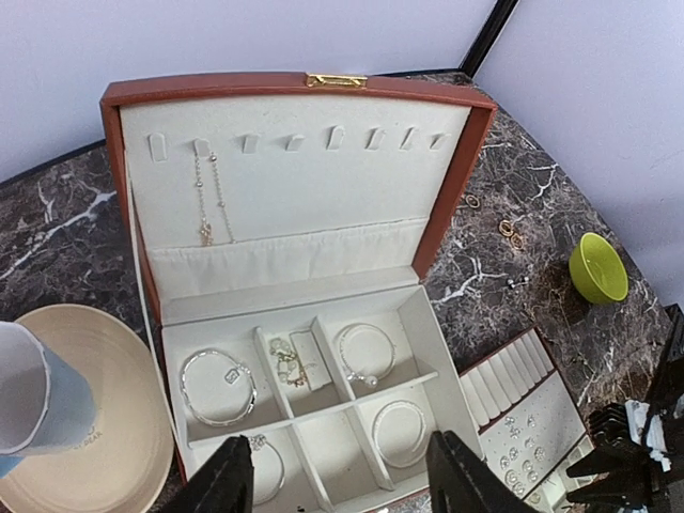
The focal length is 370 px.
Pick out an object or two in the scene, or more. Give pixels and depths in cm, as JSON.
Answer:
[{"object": "box", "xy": [267, 171], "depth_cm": 21.5}, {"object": "cream plate", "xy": [107, 449], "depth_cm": 23.3}]

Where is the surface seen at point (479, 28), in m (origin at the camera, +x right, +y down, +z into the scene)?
(0.329, -0.516, 0.669)

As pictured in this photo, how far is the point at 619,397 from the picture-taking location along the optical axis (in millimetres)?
387

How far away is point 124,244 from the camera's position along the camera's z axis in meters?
0.333

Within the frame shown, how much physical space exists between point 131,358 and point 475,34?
2.865 ft

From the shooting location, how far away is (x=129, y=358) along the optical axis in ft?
0.877

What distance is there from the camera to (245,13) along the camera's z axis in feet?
1.271

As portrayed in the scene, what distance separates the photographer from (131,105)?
15.3 cm

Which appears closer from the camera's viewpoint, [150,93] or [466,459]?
[466,459]

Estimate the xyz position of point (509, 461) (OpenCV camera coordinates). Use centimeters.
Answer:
(17.1, 19.8, 29.1)

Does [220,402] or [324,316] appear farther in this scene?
[324,316]

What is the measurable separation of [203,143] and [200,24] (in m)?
0.299

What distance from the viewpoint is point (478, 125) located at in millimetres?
227

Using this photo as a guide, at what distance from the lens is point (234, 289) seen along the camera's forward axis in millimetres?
275

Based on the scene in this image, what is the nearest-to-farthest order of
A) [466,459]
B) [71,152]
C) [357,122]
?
1. [466,459]
2. [357,122]
3. [71,152]

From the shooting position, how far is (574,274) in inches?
17.62

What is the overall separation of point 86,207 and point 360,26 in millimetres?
482

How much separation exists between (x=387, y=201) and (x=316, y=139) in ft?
0.267
